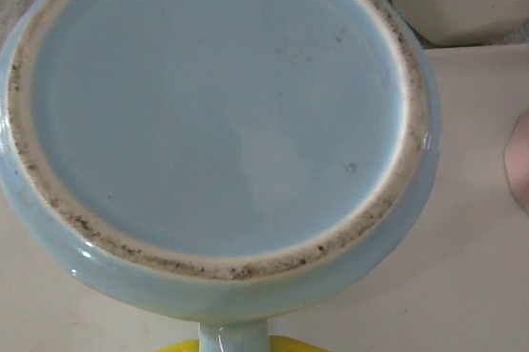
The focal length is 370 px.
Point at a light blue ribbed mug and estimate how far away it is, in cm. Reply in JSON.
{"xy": [216, 150], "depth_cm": 7.9}
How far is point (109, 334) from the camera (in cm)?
14.9
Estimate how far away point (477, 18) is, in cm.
16.6
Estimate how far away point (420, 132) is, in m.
0.079
